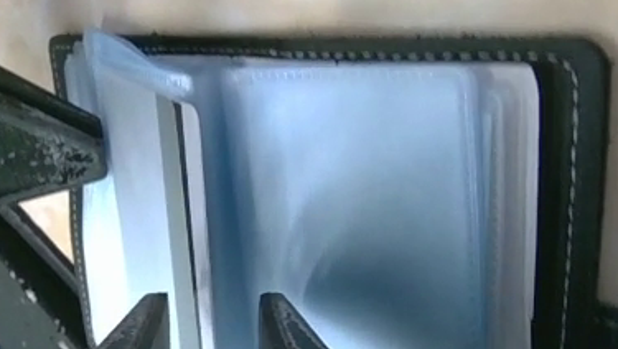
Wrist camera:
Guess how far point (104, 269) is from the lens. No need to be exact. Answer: Around 20 centimetres.
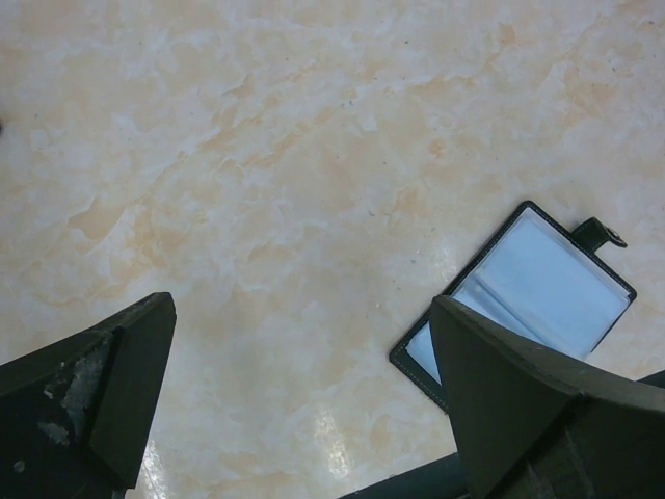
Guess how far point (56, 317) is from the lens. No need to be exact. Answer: Around 31 centimetres.
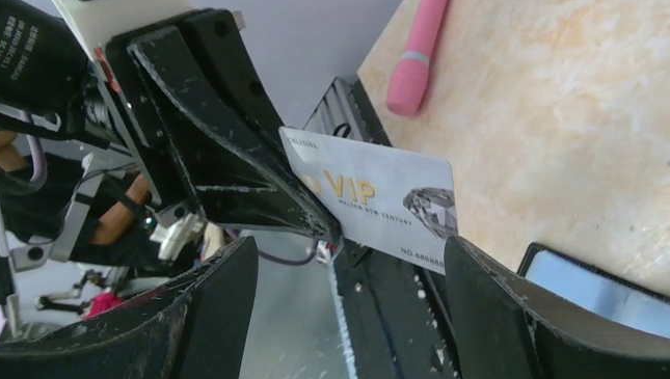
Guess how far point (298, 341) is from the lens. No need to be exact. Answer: Around 58 centimetres.
